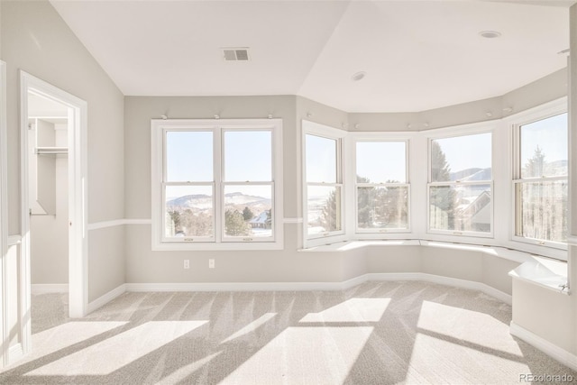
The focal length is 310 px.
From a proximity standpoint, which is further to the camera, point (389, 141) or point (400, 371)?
point (389, 141)

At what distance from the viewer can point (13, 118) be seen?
238 centimetres

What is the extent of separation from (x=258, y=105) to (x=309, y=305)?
2584 millimetres

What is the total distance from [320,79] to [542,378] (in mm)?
3410

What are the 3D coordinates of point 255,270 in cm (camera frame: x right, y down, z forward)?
(-44, 103, 405)

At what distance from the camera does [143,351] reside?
252 centimetres

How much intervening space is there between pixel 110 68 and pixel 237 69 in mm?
1477

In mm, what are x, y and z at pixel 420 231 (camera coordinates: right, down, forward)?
(2028, 595, 4703)

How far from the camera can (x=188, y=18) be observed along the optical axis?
9.32ft

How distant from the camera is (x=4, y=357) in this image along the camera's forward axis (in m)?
2.29

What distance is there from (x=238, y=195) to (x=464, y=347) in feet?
9.73

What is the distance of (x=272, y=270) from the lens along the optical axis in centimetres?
406

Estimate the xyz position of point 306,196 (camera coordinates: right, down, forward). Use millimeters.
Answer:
(252, 49, 4180)

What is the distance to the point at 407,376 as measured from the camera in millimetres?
2160

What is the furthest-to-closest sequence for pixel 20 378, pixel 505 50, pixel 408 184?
pixel 408 184 → pixel 505 50 → pixel 20 378

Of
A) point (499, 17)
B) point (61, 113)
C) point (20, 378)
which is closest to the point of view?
point (20, 378)

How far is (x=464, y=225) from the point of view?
439cm

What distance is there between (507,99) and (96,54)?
4.94 m

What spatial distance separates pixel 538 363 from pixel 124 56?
15.5 feet

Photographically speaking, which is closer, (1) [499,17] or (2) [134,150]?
(1) [499,17]

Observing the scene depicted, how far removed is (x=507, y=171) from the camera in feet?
12.9

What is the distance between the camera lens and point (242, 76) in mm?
3654

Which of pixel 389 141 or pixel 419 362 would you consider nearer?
pixel 419 362
